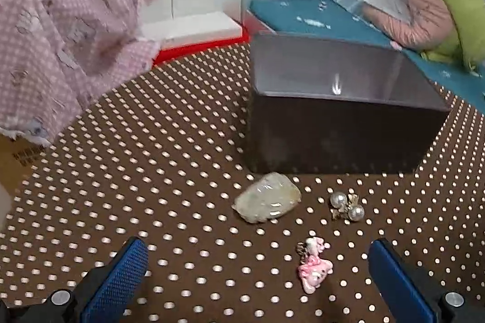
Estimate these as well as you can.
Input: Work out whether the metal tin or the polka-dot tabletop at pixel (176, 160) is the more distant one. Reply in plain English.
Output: The more distant is the polka-dot tabletop.
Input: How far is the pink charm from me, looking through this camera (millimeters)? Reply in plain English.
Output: Looks like 150 millimetres.
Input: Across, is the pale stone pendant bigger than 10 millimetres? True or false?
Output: true
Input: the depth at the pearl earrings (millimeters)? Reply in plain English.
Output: I'd estimate 181 millimetres.
